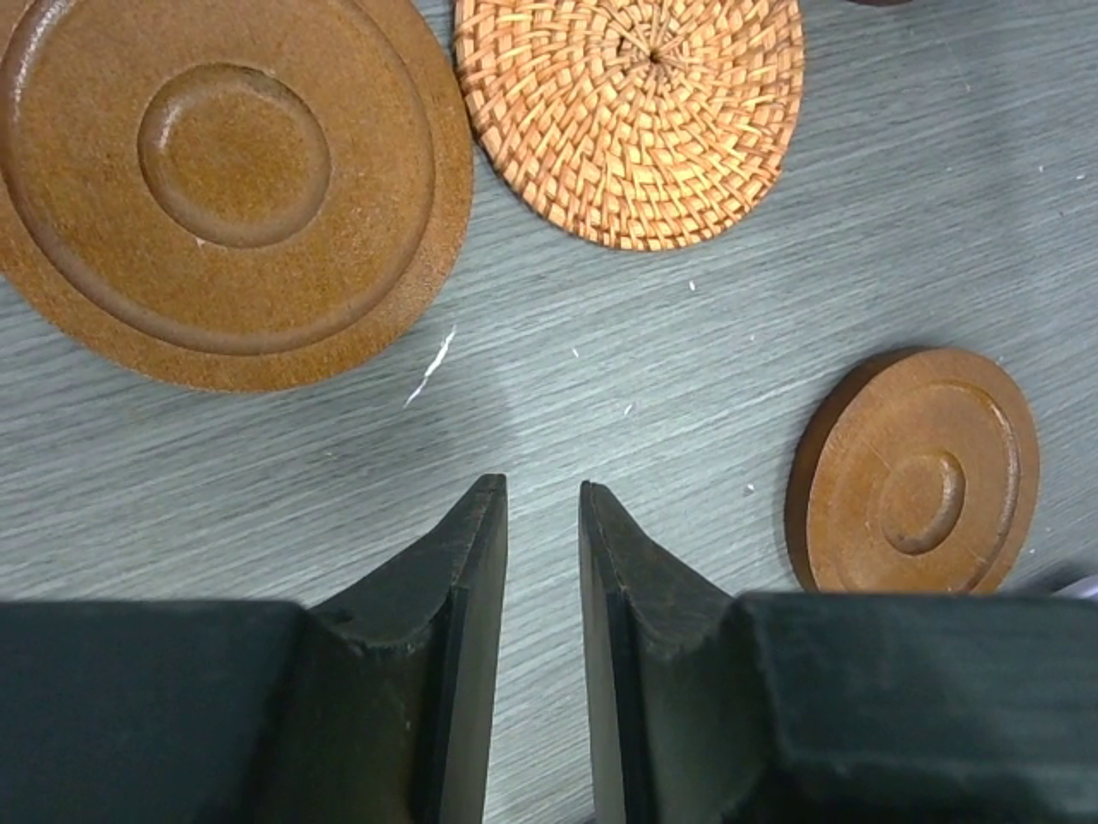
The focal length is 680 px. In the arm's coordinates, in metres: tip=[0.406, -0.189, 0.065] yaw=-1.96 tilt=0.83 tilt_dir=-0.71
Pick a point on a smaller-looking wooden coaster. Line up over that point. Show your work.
Smaller-looking wooden coaster: pixel (917, 464)
Where the gripper would land: (487, 457)
Offset right in the image ≈ 0.158 m
Offset up in the image ≈ -0.009 m
Image right, in the arm's axes = (cos(yaw), sin(yaw)) = (cos(-1.96), sin(-1.96)) = (-0.379, -0.925)
Image up, in the arm's axes = (-sin(yaw), cos(yaw)) = (0.925, -0.379)
Move = offset right × image right + offset up × image up = 0.158 × (-0.379, -0.925) + (-0.009) × (0.925, -0.379) = (-0.068, -0.143) m
Goal = tip + move = (0.406, -0.189) + (-0.068, -0.143) = (0.338, -0.332) m
Length of the move = √((-0.068)² + (-0.143)²) = 0.158 m
Lined up to begin with (within 0.02 m)? 0.158 ≥ 0.02, so no
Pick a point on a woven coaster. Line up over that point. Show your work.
Woven coaster: pixel (639, 119)
Where the gripper would land: (487, 457)
Offset right in the image ≈ 0.040 m
Offset up in the image ≈ 0.095 m
Image right, in the arm's axes = (cos(yaw), sin(yaw)) = (cos(-1.96), sin(-1.96)) = (-0.379, -0.925)
Image up, in the arm's axes = (-sin(yaw), cos(yaw)) = (0.925, -0.379)
Move = offset right × image right + offset up × image up = 0.040 × (-0.379, -0.925) + 0.095 × (0.925, -0.379) = (0.073, -0.073) m
Goal = tip + move = (0.406, -0.189) + (0.073, -0.073) = (0.479, -0.262) m
Length of the move = √(0.073² + (-0.073)²) = 0.103 m
Lined up to begin with (within 0.02 m)? 0.103 ≥ 0.02, so no
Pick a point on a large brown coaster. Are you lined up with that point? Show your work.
Large brown coaster: pixel (237, 179)
Where the gripper would land: (487, 457)
Offset right in the image ≈ -0.063 m
Offset up in the image ≈ 0.069 m
Image right, in the arm's axes = (cos(yaw), sin(yaw)) = (cos(-1.96), sin(-1.96)) = (-0.379, -0.925)
Image up, in the arm's axes = (-sin(yaw), cos(yaw)) = (0.925, -0.379)
Move = offset right × image right + offset up × image up = -0.063 × (-0.379, -0.925) + 0.069 × (0.925, -0.379) = (0.088, 0.032) m
Goal = tip + move = (0.406, -0.189) + (0.088, 0.032) = (0.494, -0.157) m
Length of the move = √(0.088² + 0.032²) = 0.094 m
Lined up (within 0.02 m)? 0.094 ≥ 0.02, so no
